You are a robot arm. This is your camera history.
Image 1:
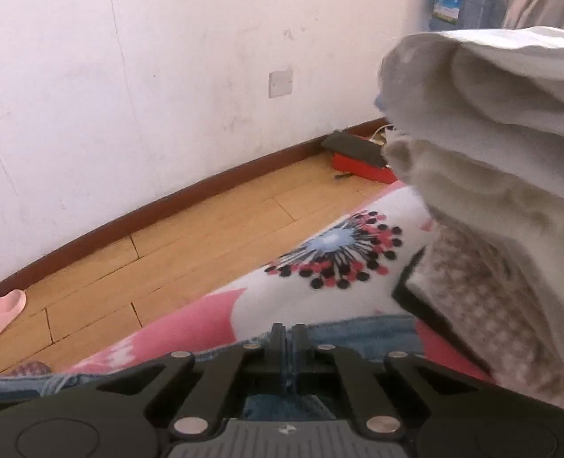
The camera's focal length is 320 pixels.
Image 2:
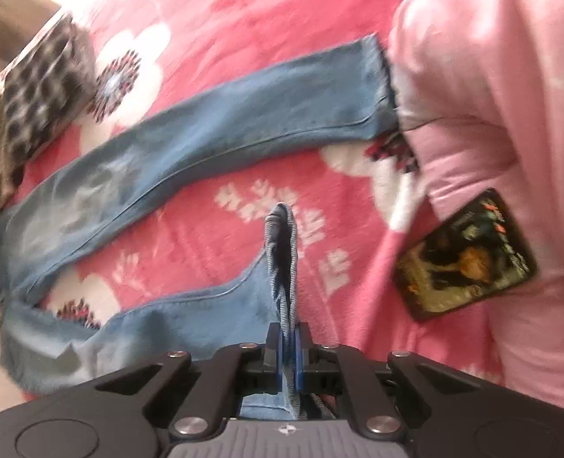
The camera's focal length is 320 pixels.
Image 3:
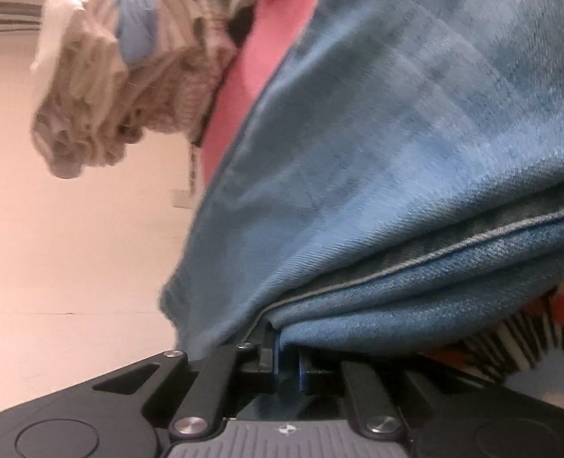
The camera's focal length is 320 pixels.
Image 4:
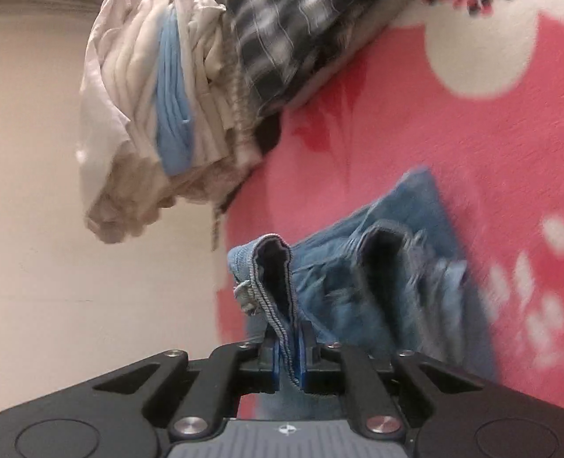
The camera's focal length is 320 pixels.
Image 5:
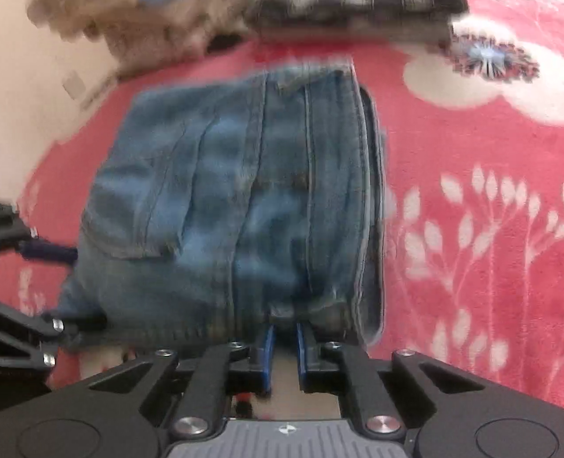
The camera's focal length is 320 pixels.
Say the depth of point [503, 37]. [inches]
11.4 inches
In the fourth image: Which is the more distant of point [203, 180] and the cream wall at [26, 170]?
The cream wall at [26, 170]
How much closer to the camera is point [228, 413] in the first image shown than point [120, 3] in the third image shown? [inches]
7.9 inches
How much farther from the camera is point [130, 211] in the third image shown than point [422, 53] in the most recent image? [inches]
33.5 inches
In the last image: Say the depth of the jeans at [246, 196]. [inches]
6.9 inches
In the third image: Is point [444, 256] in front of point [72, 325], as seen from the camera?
Yes
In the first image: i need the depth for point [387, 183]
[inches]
42.6 inches
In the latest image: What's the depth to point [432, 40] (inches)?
11.4 inches
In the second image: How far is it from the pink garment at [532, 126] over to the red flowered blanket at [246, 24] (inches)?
16.2 inches
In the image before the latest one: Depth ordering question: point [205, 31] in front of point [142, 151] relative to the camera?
No
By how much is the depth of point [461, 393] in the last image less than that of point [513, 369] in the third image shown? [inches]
0.8 inches
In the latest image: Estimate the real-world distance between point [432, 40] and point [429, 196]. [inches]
8.7 inches
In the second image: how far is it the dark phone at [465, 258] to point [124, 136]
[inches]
18.3 inches
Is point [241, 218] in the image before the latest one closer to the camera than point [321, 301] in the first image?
No
